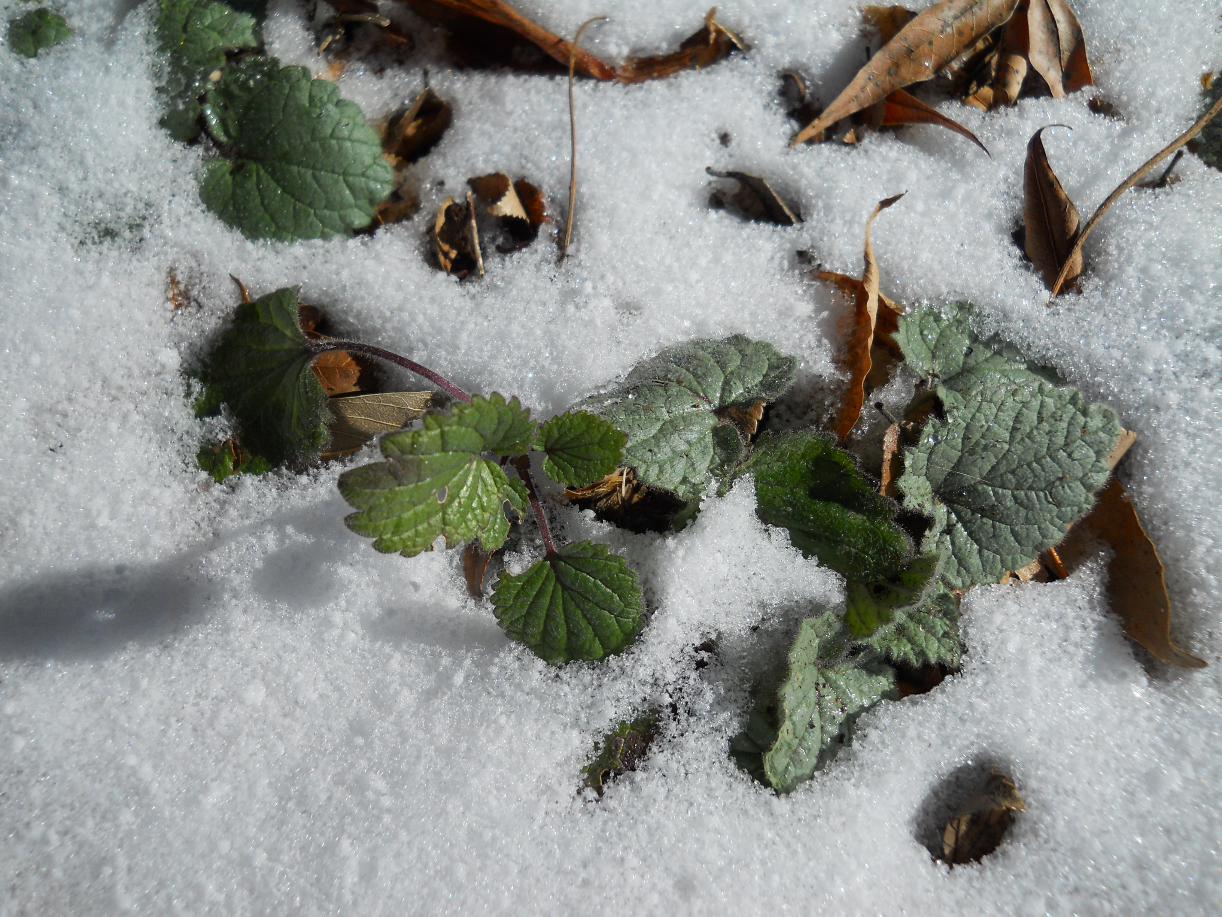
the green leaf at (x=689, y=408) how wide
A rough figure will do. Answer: Probably around 3 centimeters.
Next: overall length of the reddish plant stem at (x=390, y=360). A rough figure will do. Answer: I make the reddish plant stem at (x=390, y=360) about 4 centimeters.
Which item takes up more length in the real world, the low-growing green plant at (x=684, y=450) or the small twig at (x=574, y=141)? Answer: Probably the low-growing green plant.
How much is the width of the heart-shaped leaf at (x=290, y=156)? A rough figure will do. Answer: The heart-shaped leaf at (x=290, y=156): about 4 centimeters.
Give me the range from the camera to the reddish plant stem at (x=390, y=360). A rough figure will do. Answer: It's 18 centimeters away.
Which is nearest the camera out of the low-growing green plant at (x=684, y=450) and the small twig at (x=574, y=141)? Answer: That would be the low-growing green plant.
